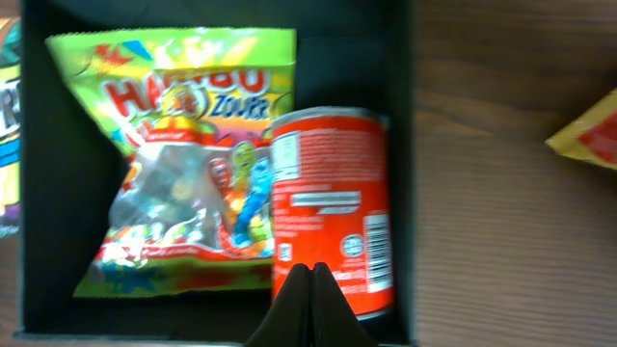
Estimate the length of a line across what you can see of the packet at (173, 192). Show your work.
Actual size ~ 16.7 cm
Edge pixels: (170, 29), (176, 293)
Size in pixels = sqrt((176 - 170)**2 + (293 - 29)**2) = 264 px
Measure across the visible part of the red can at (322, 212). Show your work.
Actual size ~ 6.0 cm
Edge pixels: (274, 213), (387, 211)
Size in pixels = sqrt((387 - 274)**2 + (213 - 211)**2) = 113 px
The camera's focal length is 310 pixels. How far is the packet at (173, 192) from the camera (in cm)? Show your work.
Distance from the camera = focal length * actual size / size in pixels = 310 * 16.7 / 264 = 19.6 cm
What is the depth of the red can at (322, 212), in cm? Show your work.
Distance from the camera = focal length * actual size / size in pixels = 310 * 6.0 / 113 = 16.5 cm
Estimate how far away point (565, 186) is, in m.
0.216
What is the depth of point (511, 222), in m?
0.218
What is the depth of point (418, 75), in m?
0.223
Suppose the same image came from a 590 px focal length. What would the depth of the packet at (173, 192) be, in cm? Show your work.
Distance from the camera = focal length * actual size / size in pixels = 590 * 16.7 / 264 = 37.3 cm
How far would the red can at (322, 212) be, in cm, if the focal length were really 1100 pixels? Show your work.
Distance from the camera = focal length * actual size / size in pixels = 1100 * 6.0 / 113 = 58.4 cm
